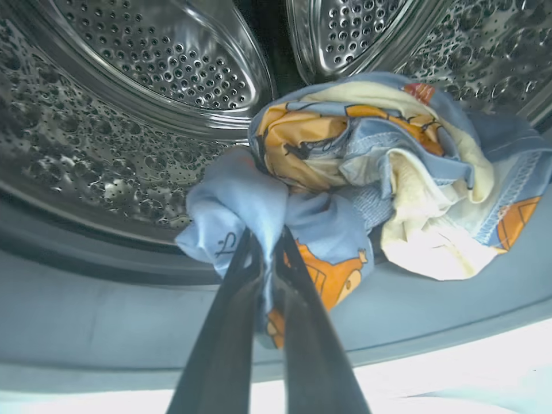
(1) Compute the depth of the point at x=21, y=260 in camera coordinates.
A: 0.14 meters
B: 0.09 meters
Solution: A
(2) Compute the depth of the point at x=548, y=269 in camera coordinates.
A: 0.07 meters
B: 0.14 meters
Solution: B
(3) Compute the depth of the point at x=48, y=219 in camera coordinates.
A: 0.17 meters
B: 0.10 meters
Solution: A
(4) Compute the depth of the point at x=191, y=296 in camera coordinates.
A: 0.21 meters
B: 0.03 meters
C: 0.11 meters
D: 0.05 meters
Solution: A
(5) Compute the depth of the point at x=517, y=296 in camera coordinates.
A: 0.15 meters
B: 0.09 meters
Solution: A
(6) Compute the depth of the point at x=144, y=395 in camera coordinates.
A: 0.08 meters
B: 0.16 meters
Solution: B
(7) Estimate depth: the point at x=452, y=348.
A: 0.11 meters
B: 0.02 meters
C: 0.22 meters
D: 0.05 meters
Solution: C
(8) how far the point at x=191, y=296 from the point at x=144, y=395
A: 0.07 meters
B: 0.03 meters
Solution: A
